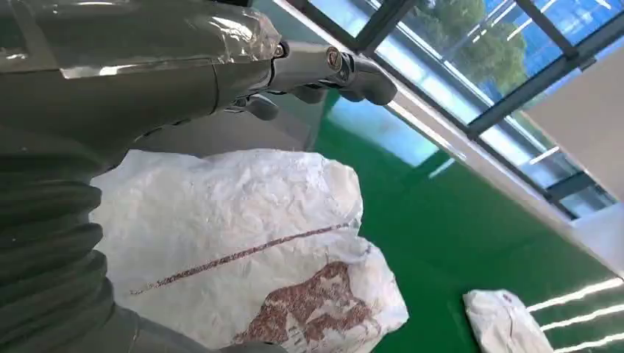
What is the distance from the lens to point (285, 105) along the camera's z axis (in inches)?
18.24

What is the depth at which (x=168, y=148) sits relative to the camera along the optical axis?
0.967 feet

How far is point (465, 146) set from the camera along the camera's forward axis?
2.542 m

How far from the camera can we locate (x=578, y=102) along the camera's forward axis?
2.106 meters

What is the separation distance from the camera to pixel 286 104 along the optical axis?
1.534 feet

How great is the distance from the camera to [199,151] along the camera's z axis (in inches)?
12.44
